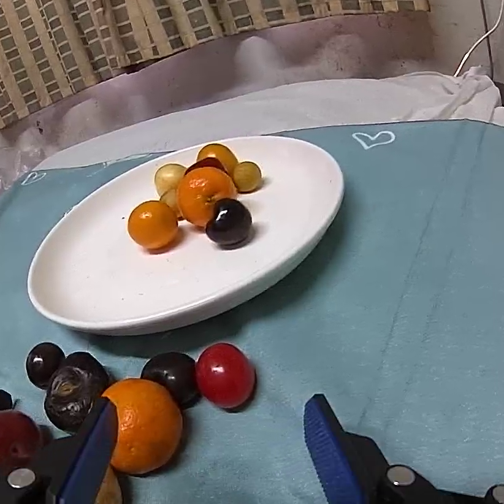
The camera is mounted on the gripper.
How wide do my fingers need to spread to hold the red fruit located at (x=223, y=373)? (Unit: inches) 1.2
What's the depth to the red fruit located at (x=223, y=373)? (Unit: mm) 170
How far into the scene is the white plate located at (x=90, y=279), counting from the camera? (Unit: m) 0.296
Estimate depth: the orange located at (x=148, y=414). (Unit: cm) 15.6
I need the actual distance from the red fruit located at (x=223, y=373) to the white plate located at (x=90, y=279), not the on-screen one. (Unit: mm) 172
